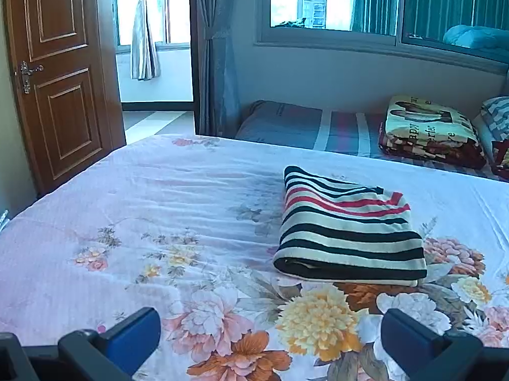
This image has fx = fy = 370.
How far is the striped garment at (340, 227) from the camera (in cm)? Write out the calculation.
True size ~ 21.8 cm
Endpoints: (282, 220), (421, 237)
Apparent size = sqrt((421 - 282)**2 + (237 - 220)**2) = 140 px
Distance from the camera = focal length * true size / apparent size = 370 * 21.8 / 140 = 57.6 cm
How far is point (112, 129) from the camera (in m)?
2.64
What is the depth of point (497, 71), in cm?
188.9
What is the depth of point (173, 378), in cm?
38.3
